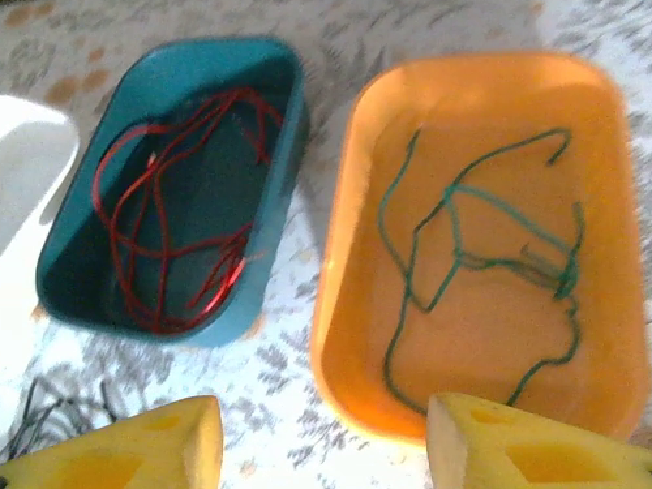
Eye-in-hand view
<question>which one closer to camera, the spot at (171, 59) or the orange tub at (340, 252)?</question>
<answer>the orange tub at (340, 252)</answer>
